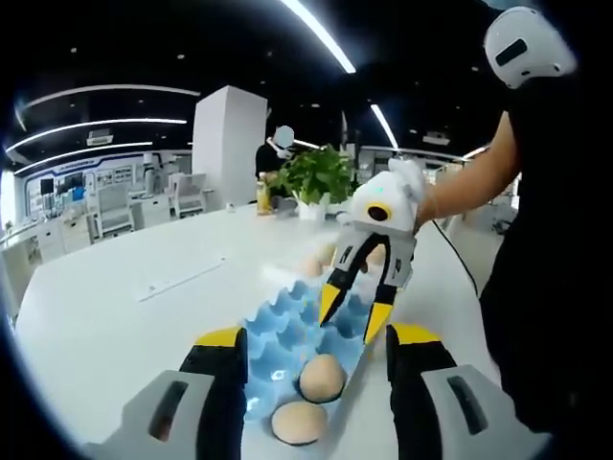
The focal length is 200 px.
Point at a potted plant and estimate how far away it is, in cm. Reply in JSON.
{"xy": [316, 176], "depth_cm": 78.0}
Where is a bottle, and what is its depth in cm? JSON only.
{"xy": [262, 196], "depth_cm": 98.0}
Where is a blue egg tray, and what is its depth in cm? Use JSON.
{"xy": [285, 337], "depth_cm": 21.2}
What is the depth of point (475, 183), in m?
0.27
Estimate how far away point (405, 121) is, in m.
4.05
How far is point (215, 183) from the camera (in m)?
3.02
